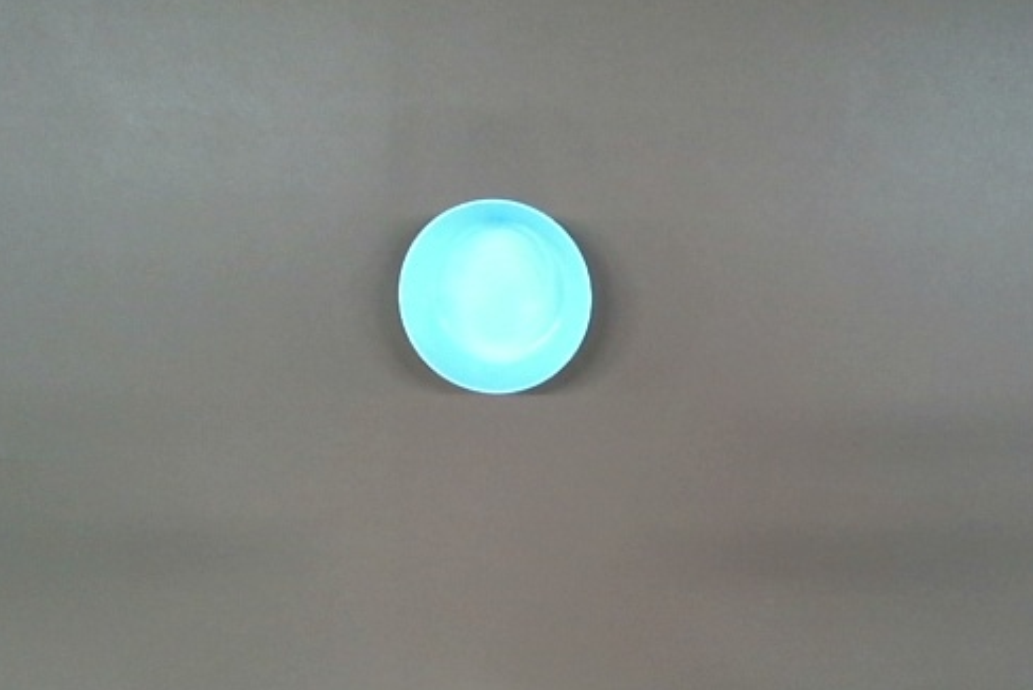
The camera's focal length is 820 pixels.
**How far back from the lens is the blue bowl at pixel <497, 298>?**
55.3cm

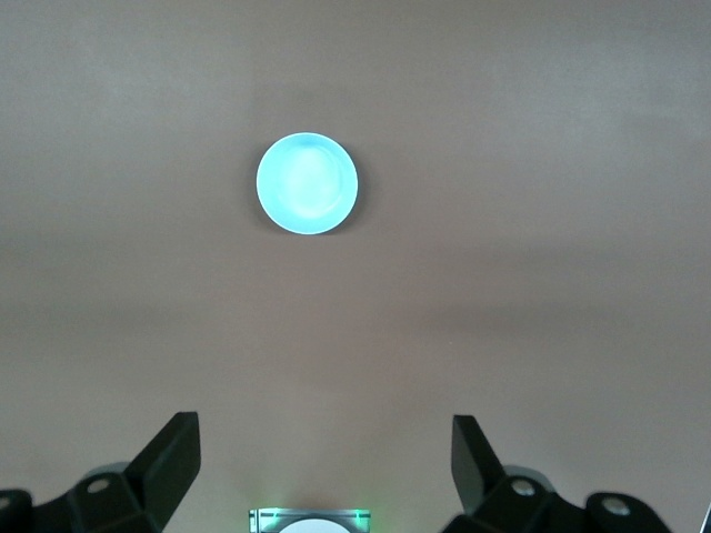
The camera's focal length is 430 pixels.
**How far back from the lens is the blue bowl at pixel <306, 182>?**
55.2cm

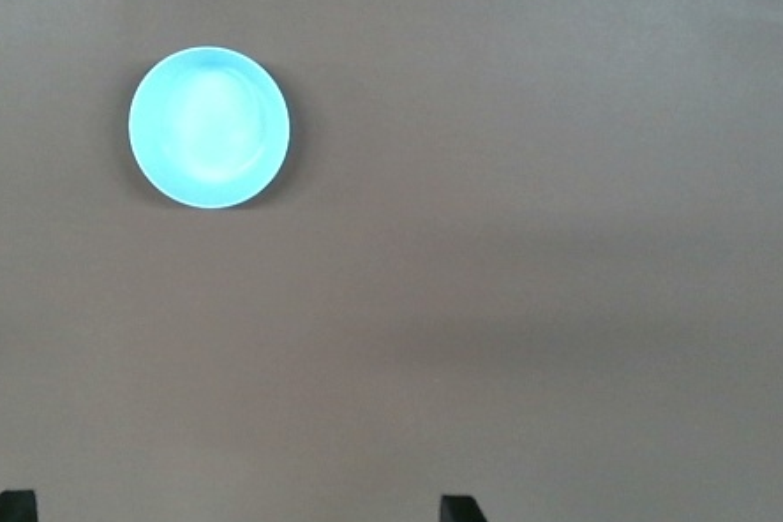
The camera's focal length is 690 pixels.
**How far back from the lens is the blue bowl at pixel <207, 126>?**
55.1cm

